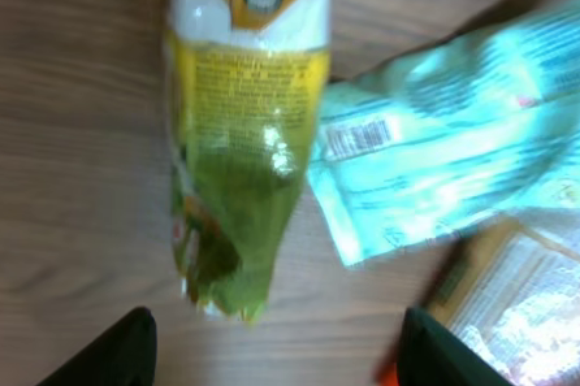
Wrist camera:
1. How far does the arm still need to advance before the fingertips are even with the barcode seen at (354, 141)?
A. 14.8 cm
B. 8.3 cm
B.
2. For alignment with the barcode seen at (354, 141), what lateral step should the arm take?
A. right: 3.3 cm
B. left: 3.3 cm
A.
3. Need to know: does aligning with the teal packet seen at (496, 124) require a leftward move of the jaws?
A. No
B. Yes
A.
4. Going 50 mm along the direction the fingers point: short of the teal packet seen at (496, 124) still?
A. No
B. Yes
B.
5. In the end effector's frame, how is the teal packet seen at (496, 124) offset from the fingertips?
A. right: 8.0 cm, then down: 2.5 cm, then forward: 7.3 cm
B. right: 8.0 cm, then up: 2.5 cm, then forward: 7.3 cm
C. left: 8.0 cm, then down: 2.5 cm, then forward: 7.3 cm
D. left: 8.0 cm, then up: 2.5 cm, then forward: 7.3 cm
B.
